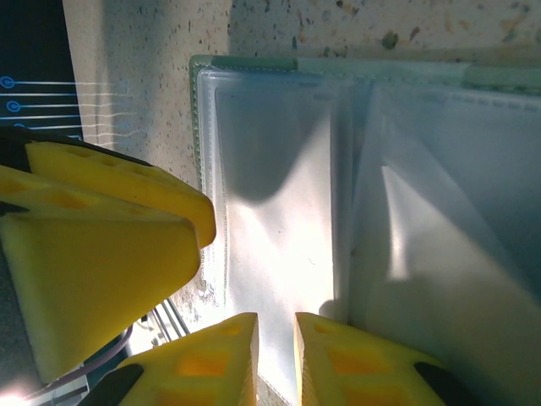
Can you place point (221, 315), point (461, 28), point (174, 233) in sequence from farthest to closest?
1. point (221, 315)
2. point (174, 233)
3. point (461, 28)

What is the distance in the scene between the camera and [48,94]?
54.0 centimetres

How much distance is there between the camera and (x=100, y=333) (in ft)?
0.220

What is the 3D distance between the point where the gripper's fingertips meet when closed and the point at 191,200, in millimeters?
47

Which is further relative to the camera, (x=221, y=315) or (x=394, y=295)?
(x=221, y=315)

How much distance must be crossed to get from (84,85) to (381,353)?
0.481m

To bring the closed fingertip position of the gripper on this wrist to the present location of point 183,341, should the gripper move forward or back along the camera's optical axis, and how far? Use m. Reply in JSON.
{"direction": "back", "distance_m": 0.021}

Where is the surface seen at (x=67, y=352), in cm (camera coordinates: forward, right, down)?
(6.3, -4.0, 2.8)

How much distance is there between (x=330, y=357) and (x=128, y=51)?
9.33 inches

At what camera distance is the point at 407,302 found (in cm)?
7.2

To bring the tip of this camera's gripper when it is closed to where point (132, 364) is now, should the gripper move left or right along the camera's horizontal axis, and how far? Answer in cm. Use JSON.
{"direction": "left", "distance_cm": 2.9}

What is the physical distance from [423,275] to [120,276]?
0.062m

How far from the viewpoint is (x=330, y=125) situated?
7.7 centimetres

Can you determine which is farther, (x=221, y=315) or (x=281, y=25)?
(x=221, y=315)

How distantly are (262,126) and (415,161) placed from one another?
0.165ft

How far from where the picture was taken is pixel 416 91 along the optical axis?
62 mm

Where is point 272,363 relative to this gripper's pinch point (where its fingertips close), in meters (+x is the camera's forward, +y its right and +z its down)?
(0.038, -0.001, 0.028)

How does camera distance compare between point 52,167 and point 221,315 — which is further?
point 221,315

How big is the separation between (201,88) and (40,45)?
54.4 centimetres

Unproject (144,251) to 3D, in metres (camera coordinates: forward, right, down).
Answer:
(0.071, -0.028, 0.010)

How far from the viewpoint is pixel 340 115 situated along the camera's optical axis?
0.074m

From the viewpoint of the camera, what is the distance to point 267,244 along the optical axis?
10.9cm

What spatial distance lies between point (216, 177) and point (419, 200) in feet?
0.278

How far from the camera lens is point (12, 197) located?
0.065 meters

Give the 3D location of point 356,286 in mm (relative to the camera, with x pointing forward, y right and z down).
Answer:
(82, 21, 20)

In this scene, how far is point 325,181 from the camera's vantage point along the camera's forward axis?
0.269 feet

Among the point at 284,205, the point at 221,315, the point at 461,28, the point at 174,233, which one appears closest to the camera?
the point at 461,28
